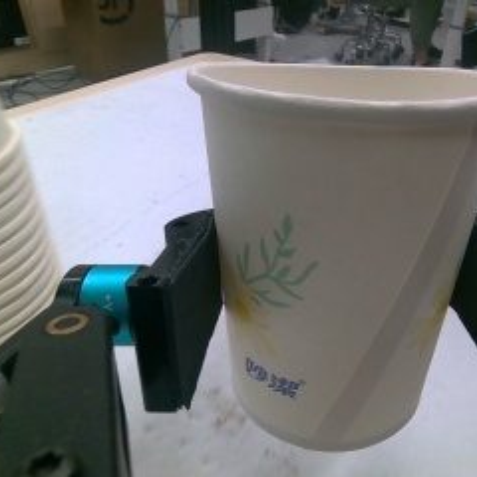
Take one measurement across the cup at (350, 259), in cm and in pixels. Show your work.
Real span ~ 8.9 cm
Edge pixels: (345, 450), (356, 69)
Span in pixels = sqrt((356 - 345)**2 + (450 - 69)**2) = 381 px
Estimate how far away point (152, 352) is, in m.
0.076
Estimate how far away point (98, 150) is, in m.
0.345
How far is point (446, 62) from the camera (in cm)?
244.2
